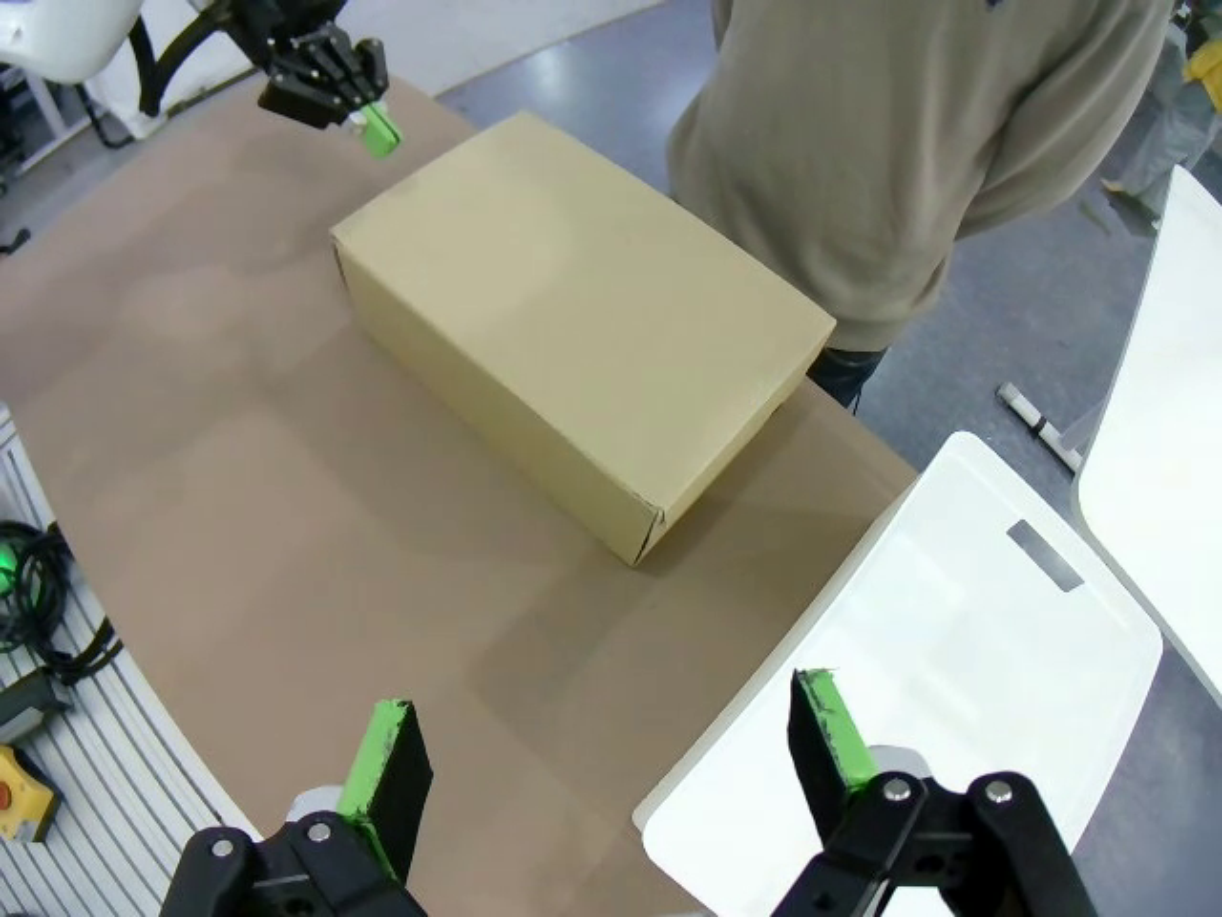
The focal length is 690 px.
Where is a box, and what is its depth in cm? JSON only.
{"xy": [613, 342], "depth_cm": 46.2}
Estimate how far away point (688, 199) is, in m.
0.76
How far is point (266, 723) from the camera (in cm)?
44.8
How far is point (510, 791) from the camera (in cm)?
45.1
